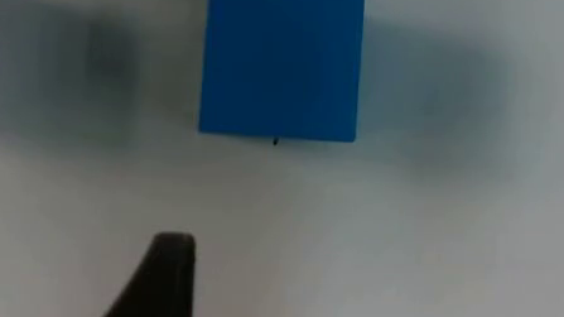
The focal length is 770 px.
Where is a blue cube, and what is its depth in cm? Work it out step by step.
Pixel: (282, 43)
Opposite edges: (205, 55), (358, 66)
Size in the image = sqrt((358 - 205)^2 + (66 - 55)^2) = 153 px
True size: about 4.9 cm
Distance from the camera = focal length * true size / size in the image = 770 * 4.9 / 153 = 24.7 cm
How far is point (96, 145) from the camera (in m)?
0.295
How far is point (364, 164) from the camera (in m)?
0.292
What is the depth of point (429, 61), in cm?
29.4
